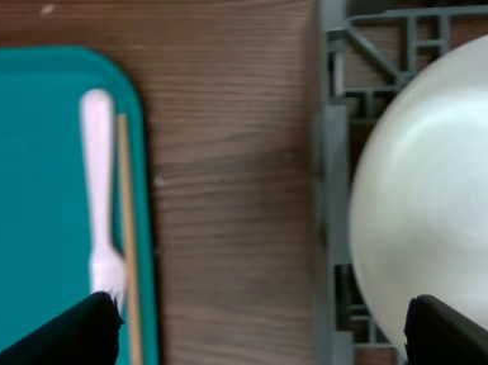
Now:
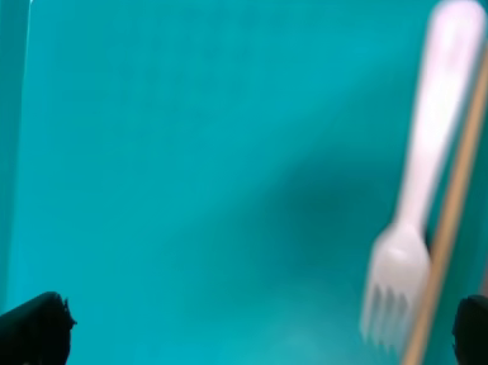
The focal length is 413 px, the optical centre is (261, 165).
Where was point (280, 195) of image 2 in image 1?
[16, 246]
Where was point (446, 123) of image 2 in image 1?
[105, 171]
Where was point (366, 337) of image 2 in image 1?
hidden
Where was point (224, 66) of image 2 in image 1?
out of view
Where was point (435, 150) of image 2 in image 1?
[104, 190]
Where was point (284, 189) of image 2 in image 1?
[18, 240]
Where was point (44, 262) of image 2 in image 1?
out of view
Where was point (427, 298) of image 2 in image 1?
[130, 292]
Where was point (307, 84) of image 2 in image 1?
[15, 160]
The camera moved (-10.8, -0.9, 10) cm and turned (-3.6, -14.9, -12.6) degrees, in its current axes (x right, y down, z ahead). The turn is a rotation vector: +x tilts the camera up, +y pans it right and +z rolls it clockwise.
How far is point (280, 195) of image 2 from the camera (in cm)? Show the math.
Match in image 1: (16, 246)
Lens distortion: small
With the camera's turn undone = (16, 246) rotated by (3.6, 14.9, 12.6) degrees = (137, 174)
Parallax in x = 137 − 280 = -143 px
Pixels from centre = 137 − 261 = -124 px
Depth = (focal length × move right − pixels from centre × move ahead) ÷ parallax = (413 × (-10.8) − (-124) × 10) ÷ (-143) = (-4460.4 − (-1240)) ÷ (-143) = -3220.4 ÷ (-143) = 22.5 cm
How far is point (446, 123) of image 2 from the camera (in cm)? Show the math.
Match in image 1: (105, 171)
Lens distortion: small
With the camera's turn undone = (105, 171) rotated by (3.6, 14.9, 12.6) degrees = (223, 125)
Parallax in x = 223 − 446 = -223 px
Pixels from centre = 223 − 261 = -38 px
Depth = (focal length × move right − pixels from centre × move ahead) ÷ parallax = (413 × (-10.8) − (-38) × 10) ÷ (-223) = (-4460.4 − (-380)) ÷ (-223) = -4080.4 ÷ (-223) = 18.3 cm
